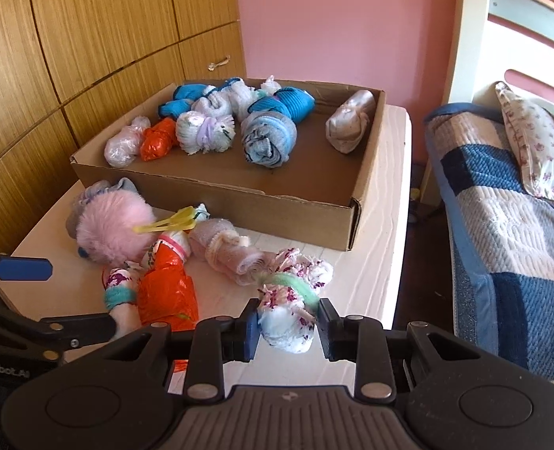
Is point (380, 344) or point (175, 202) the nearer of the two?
point (380, 344)

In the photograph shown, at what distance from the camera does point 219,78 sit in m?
0.766

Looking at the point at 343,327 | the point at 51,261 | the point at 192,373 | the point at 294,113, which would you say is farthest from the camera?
the point at 294,113

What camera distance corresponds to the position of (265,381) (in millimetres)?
152

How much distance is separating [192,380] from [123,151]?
0.321 meters

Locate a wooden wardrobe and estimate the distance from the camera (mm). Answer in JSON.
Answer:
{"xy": [93, 47], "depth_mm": 361}

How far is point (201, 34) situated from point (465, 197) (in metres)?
0.710

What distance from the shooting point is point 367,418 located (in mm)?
46

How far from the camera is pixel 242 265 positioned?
0.179 m

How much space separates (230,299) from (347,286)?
0.080 metres

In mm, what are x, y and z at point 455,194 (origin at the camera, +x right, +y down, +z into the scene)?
(341, -62, 493)

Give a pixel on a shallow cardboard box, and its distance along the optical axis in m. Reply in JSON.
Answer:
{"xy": [315, 217], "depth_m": 0.197}

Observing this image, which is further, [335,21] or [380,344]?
[335,21]

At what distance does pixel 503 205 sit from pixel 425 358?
510 mm

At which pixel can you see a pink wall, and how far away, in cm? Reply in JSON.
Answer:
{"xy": [339, 27], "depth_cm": 71.8}

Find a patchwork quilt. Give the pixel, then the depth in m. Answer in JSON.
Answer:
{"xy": [528, 245], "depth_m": 0.352}

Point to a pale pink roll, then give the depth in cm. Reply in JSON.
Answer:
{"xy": [232, 257], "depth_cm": 18.3}

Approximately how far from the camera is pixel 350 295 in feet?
0.617

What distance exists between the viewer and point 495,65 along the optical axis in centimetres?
54.5

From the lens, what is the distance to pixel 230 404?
5.2 cm

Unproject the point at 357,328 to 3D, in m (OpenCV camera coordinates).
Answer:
(0.027, 0.034, 0.092)

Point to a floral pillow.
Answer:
(536, 154)

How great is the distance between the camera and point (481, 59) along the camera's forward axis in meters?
0.549
